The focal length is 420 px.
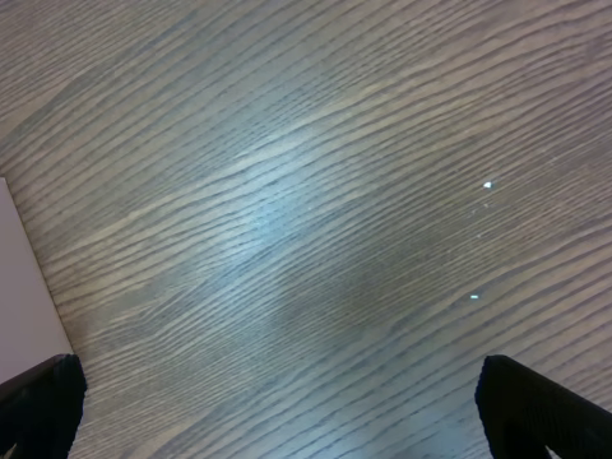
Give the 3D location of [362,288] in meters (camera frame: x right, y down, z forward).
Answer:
(0.041, 0.044, 0.312)

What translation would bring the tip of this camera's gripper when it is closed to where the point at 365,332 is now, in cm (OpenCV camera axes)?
(5.1, 4.2, 21.7)

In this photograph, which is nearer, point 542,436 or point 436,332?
point 542,436

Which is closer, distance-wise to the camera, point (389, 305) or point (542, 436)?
point (542, 436)

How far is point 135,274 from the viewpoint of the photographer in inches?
12.42

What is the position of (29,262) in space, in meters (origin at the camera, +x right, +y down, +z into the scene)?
(-0.216, 0.026, 0.307)

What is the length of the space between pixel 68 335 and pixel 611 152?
16.98 inches

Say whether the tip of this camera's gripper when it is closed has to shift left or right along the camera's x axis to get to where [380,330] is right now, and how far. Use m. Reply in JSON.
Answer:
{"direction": "right", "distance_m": 0.062}

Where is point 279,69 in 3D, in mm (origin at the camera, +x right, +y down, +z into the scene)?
(-20, -123, 316)

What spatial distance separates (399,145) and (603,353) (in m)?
0.207

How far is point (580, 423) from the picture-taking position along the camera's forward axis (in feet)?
0.218

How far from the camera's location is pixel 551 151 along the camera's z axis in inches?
12.27

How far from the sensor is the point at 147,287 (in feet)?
1.034

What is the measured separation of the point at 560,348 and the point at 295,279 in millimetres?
196

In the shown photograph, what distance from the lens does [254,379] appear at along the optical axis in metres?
0.312

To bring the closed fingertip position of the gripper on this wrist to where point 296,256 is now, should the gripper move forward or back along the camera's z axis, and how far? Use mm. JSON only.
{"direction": "forward", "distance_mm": 219}

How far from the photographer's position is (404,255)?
1.024 ft

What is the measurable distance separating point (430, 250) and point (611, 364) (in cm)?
14.8

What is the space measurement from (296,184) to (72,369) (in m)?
0.239

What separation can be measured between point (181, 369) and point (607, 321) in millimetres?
313

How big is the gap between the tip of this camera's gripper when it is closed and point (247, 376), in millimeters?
234

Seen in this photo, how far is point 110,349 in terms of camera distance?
31.5 cm

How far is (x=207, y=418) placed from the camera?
313mm

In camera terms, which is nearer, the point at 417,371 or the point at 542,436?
the point at 542,436

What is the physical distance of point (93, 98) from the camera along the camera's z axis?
31.8cm
